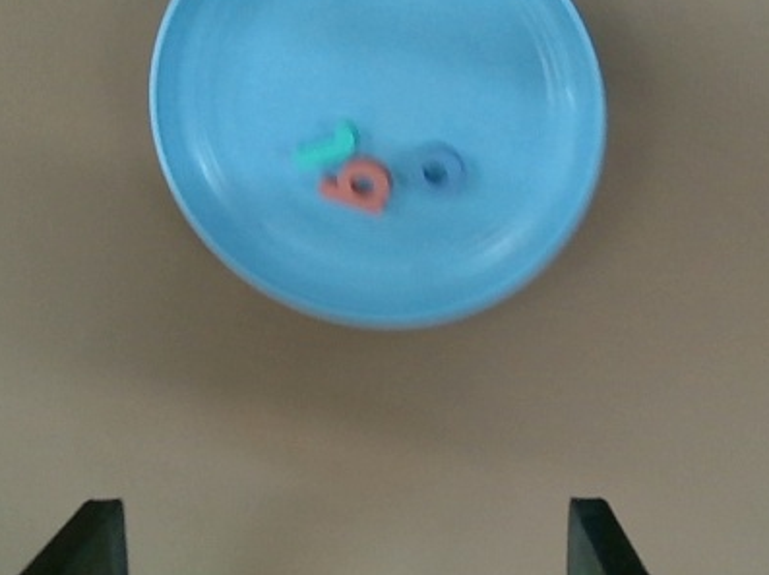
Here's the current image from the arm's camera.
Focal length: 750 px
How far from the camera would you say the blue plate located at 380,14 is?
[A] 320 mm [B] 169 mm [C] 605 mm [D] 1143 mm
Answer: A
The blue plate located at 380,14 sideways from the fingers: how far?
Answer: 3 mm to the right.
